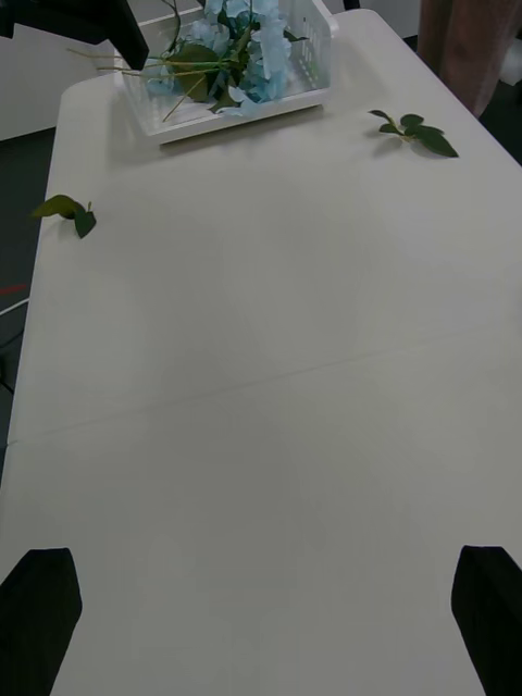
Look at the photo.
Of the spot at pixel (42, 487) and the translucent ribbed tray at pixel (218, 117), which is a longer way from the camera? the translucent ribbed tray at pixel (218, 117)
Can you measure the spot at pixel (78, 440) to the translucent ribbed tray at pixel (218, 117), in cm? 56.7cm
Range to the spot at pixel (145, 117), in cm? 75.6cm
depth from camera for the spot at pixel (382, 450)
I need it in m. 0.414m
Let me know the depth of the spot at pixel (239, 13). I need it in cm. 73.4cm
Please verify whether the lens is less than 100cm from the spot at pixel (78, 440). yep
